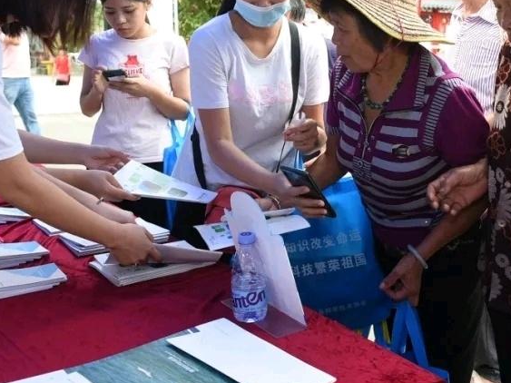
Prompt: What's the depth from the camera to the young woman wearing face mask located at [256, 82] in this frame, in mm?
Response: Approximately 2044 mm.

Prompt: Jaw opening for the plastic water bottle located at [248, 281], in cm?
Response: Approximately 5.9 cm.

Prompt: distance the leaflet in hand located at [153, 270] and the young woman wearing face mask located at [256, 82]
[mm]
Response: Approximately 607 mm.

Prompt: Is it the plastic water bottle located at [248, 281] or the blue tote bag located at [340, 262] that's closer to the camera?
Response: The plastic water bottle.

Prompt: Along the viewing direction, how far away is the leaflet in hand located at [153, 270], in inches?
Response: Approximately 62.8 in.

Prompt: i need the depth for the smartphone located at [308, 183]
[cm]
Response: Approximately 160.9 cm.

